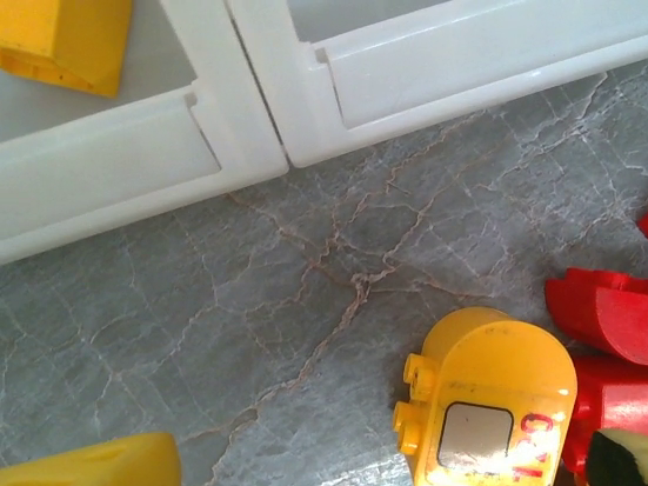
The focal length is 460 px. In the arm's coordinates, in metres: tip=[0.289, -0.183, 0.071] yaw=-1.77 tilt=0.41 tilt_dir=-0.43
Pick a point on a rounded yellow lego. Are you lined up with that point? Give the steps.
Rounded yellow lego: at (494, 425)
Going straight down, the gripper lands at: (361, 378)
Gap right in the picture ≈ 0.034 m
Gap up in the picture ≈ -0.006 m
Picture right, in the arm's axes = (cos(yaw), sin(yaw)) = (cos(-1.77), sin(-1.77)) = (-0.198, -0.980)
Picture up, in the arm's axes = (-sin(yaw), cos(yaw)) = (0.980, -0.198)
Move = gap right × picture right + gap up × picture up = 0.034 × (-0.198, -0.980) + (-0.006) × (0.980, -0.198) = (-0.013, -0.032) m
New position = tip + move = (0.289, -0.183) + (-0.013, -0.032) = (0.276, -0.215) m
Length of the move = √((-0.013)² + (-0.032)²) = 0.035 m
Lined up (within 0.02 m)? 0.035 ≥ 0.02, so no
